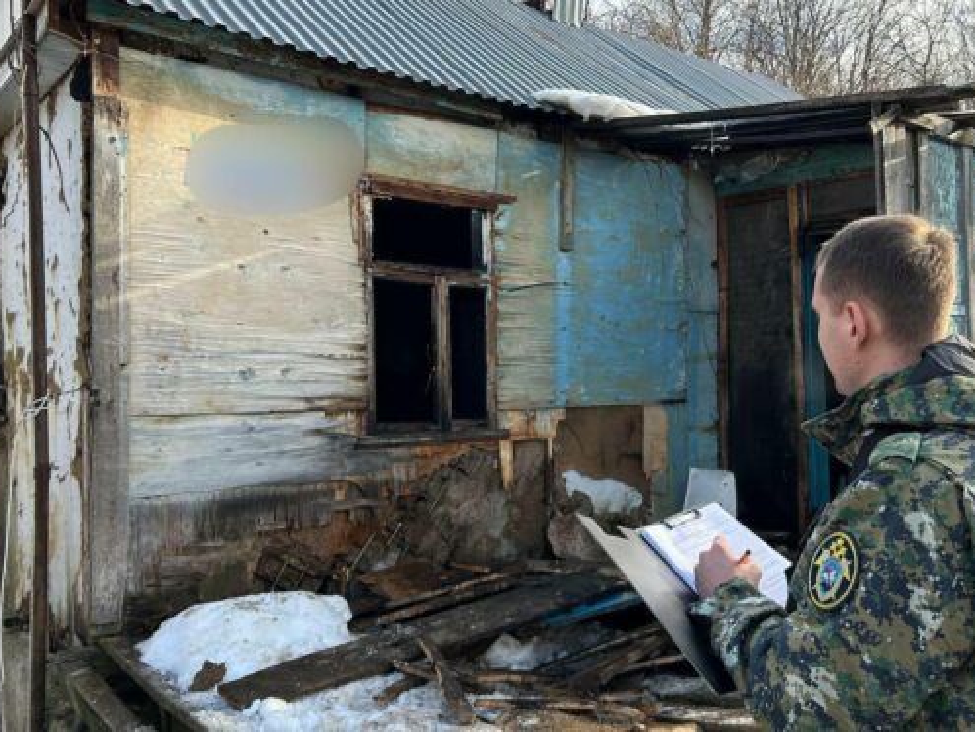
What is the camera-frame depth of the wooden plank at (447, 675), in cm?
359.6
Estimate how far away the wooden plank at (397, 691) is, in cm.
361.5
